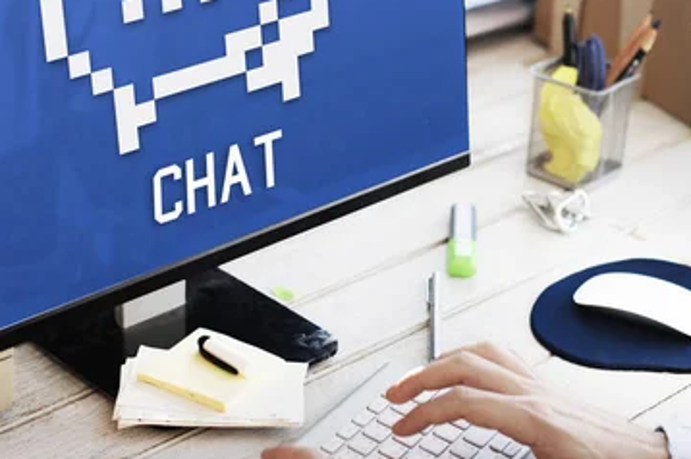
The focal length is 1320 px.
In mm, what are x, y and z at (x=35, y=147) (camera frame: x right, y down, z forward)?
(-236, -63, 1001)

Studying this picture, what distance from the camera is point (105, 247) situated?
1.07m

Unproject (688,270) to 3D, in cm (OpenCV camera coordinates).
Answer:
(35, 4, 133)

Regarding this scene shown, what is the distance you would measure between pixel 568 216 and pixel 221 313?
41 cm

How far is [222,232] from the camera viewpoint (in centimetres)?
115

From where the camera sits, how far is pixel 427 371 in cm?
107

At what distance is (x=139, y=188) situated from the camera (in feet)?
3.54

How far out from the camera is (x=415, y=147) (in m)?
1.27

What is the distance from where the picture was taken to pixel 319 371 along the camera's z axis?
3.85ft

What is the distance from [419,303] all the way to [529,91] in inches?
20.4

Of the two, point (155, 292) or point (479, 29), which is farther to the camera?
point (479, 29)

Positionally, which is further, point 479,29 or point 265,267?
point 479,29

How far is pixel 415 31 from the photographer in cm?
123

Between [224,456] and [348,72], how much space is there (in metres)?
0.36

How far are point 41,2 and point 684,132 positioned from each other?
2.98 feet

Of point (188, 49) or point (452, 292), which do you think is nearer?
point (188, 49)

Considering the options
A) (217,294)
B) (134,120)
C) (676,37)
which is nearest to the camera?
(134,120)

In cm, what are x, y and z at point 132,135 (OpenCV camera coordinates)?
(-17, -8, 106)

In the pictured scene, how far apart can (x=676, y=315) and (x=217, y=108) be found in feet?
1.54

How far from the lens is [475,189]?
1474 mm

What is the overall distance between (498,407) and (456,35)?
1.34ft

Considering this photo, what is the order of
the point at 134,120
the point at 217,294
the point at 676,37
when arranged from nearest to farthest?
the point at 134,120
the point at 217,294
the point at 676,37

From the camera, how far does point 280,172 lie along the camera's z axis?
3.85ft
